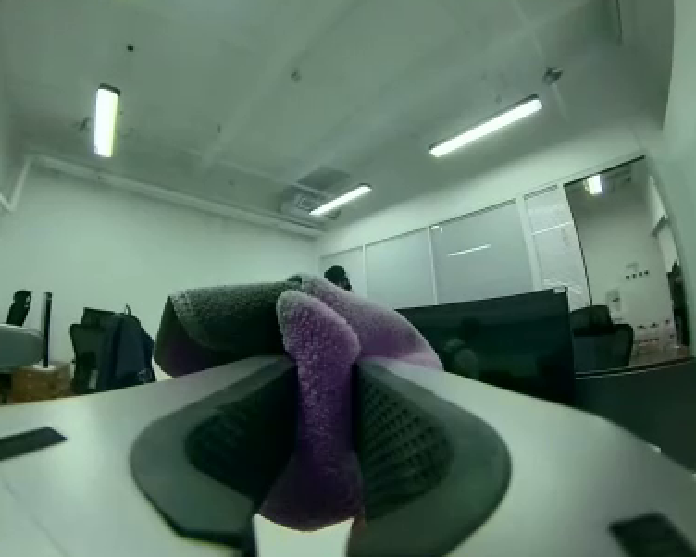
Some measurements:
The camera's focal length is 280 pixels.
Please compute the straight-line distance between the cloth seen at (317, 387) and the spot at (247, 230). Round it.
About 5.1 meters.

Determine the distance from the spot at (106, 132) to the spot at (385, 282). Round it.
About 4.1 meters.

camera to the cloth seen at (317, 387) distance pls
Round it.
About 0.1 meters.

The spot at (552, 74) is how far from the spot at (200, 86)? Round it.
About 3.5 meters.

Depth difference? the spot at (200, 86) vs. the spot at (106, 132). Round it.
About 0.3 meters.

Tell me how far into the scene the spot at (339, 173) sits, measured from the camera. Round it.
About 4.6 meters.

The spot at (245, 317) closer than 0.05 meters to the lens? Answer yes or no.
No.

